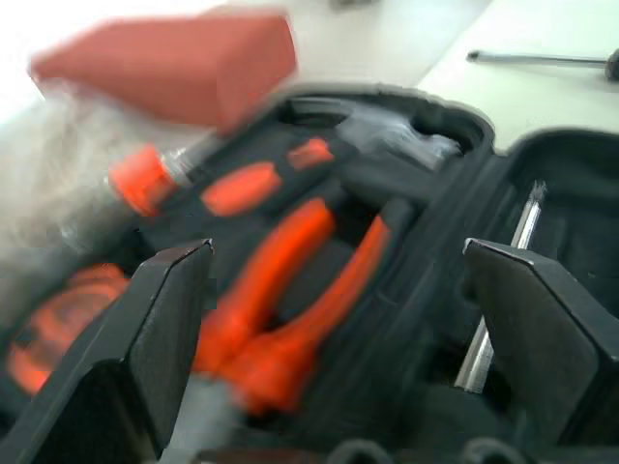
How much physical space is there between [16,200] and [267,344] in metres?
0.179

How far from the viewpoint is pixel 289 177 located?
0.602 ft

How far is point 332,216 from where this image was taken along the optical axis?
0.171 metres

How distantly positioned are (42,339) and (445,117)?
0.212 metres

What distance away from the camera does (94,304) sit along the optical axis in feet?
0.484

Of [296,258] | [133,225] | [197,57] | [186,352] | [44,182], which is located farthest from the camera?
[197,57]

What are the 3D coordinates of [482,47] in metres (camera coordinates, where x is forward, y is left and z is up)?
(0.317, -0.147, 0.157)

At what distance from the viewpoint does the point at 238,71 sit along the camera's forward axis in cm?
28.1

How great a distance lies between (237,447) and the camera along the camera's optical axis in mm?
106

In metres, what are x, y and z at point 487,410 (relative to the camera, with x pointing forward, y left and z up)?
(0.103, -0.049, -0.048)

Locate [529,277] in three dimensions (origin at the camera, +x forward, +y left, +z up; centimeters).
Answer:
(7.4, -4.4, -0.9)

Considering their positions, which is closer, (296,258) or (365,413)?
(365,413)

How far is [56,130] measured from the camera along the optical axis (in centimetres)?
26.1

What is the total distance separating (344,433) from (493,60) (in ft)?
1.001

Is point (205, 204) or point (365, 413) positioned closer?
point (365, 413)

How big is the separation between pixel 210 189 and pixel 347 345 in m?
0.105

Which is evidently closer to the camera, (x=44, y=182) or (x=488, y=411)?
(x=488, y=411)

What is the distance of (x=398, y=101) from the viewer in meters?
0.220

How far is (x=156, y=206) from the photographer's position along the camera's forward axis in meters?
0.187

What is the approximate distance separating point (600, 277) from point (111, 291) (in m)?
0.185

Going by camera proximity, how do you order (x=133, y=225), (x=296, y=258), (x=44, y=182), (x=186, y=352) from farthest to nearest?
(x=44, y=182) > (x=133, y=225) > (x=296, y=258) > (x=186, y=352)

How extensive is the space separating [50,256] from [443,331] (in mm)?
175

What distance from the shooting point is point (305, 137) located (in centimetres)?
21.2
